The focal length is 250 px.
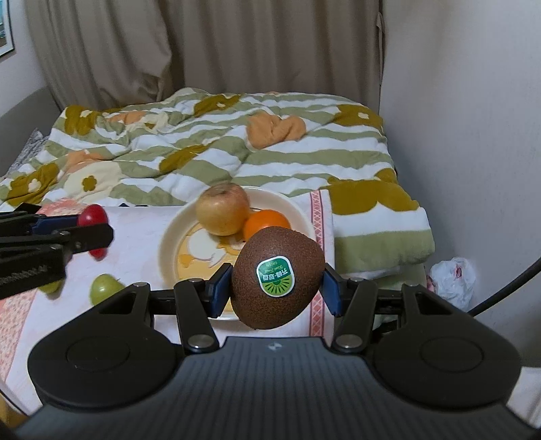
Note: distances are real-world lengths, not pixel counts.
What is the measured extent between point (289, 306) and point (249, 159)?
2.407 ft

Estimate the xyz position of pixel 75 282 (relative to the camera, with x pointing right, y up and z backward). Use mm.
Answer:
(-311, -116, -293)

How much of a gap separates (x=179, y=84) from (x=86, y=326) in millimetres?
1529

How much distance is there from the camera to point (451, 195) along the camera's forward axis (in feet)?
2.047

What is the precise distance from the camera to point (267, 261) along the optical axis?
119mm

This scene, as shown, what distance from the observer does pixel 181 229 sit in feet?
1.116

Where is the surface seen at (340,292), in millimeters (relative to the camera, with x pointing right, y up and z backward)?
(28, -36, -101)

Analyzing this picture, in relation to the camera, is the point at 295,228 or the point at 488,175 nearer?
the point at 295,228

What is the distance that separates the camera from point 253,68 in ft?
4.078

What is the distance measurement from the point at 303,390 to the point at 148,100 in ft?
5.292

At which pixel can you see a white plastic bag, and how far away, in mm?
(453,277), 526 mm

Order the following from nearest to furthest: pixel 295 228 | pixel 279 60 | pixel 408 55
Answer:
pixel 295 228 < pixel 408 55 < pixel 279 60

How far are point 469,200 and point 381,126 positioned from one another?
55.3 cm

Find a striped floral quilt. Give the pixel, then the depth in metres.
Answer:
(219,149), 0.771 metres

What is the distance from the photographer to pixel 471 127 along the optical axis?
1.603ft

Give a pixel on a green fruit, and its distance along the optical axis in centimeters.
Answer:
(104, 287), 24.1 centimeters

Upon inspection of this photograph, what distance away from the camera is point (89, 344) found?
0.148 ft

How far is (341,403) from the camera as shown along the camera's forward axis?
37 mm

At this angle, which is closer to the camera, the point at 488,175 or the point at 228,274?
the point at 228,274

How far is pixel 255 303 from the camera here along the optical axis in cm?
11.5

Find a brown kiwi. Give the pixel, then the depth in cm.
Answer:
[278,277], 11.5 cm
